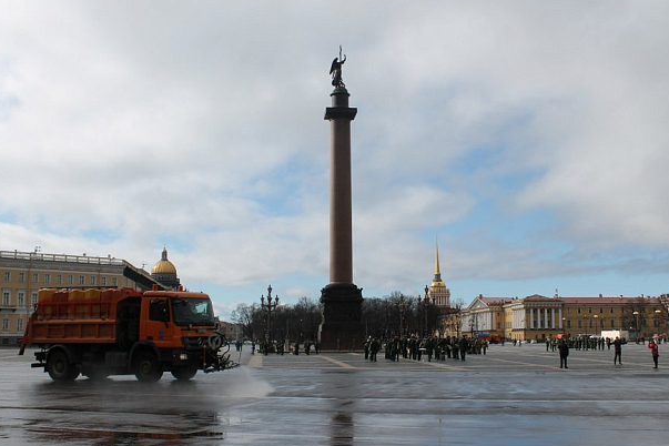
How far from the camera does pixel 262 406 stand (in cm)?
1806

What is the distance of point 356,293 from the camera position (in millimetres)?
62955

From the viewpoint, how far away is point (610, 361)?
46356 millimetres

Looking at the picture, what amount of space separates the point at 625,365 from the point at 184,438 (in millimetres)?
32823

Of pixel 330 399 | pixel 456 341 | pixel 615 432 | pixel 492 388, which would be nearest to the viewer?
pixel 615 432

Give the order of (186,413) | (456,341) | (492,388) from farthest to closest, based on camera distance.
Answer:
(456,341)
(492,388)
(186,413)

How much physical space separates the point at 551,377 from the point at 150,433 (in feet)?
66.0

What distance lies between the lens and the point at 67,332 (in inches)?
1051

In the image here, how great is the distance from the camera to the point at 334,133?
215 ft

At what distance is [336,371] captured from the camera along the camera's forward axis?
33778 millimetres

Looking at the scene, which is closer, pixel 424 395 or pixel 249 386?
pixel 424 395

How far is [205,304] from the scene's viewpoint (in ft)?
87.3

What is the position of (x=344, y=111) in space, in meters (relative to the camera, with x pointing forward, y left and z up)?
(65.60, -0.88, 9.72)

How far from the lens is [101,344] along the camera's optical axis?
26.1 meters

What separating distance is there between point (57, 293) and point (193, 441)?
54.6ft

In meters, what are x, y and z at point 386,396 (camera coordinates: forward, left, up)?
(20.68, -1.44, -4.80)

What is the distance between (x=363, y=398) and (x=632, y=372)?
18.1 m

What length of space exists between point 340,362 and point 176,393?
22.2 meters

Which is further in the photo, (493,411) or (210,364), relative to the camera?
(210,364)

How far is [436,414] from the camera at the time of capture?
16.2 meters

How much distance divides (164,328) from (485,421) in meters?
13.5

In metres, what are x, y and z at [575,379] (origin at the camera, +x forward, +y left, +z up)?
(27.91, -9.01, -5.87)

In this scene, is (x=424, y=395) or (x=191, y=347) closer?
(x=424, y=395)
